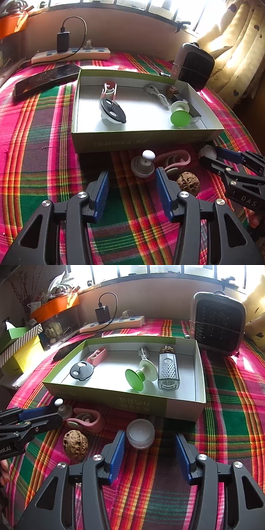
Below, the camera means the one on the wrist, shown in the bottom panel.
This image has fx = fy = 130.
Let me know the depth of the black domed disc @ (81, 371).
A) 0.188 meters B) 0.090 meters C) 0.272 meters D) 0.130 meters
A) 0.188 meters
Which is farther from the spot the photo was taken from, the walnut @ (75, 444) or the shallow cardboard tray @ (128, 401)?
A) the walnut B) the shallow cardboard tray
B) the shallow cardboard tray
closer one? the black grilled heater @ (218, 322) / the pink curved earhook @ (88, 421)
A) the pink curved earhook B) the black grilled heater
A) the pink curved earhook
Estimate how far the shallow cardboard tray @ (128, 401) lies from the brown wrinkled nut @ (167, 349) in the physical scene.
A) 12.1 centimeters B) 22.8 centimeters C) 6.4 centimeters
A) 12.1 centimeters
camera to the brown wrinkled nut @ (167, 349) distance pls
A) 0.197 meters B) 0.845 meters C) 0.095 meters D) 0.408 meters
A) 0.197 meters
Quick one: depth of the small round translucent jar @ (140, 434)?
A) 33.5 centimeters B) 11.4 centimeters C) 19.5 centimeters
B) 11.4 centimeters
